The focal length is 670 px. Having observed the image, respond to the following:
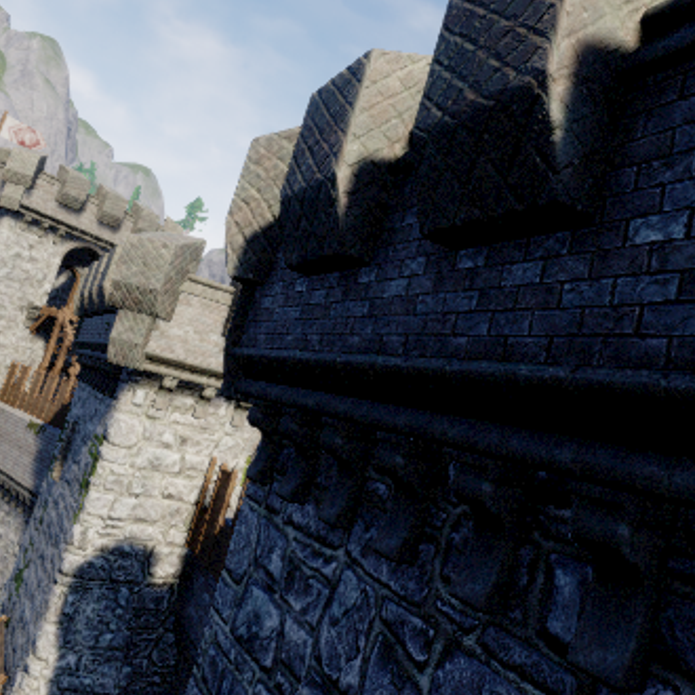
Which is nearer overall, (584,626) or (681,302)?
(681,302)

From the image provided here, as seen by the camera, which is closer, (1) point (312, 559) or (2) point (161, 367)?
(1) point (312, 559)

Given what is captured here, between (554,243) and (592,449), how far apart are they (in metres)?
1.18

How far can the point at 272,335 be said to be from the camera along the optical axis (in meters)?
7.31

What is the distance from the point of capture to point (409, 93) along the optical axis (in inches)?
227

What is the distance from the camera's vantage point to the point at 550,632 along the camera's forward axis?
3.52 metres

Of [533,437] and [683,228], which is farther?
[533,437]

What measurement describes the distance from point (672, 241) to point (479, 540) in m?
2.13

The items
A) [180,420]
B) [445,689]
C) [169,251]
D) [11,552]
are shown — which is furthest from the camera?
[11,552]

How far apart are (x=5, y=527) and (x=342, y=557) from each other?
32444mm

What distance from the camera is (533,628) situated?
3.64m

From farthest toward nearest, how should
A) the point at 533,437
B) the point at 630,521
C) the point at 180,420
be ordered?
the point at 180,420 > the point at 533,437 > the point at 630,521

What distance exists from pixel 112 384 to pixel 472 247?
50.9 feet

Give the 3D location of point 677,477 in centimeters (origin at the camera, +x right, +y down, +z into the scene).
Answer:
(134, 52, 260)

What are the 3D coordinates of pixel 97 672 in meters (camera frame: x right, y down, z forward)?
(-5.62, 7.49, 17.20)

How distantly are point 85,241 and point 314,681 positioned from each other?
134 ft

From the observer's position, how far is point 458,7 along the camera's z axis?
432 centimetres

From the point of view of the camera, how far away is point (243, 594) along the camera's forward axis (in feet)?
23.9

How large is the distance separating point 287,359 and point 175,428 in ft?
40.0

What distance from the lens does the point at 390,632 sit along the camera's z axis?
4.81m

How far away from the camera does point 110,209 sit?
42108mm

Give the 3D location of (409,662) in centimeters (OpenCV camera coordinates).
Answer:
(44, 205, 453)

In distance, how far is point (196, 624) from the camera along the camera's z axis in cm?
1640
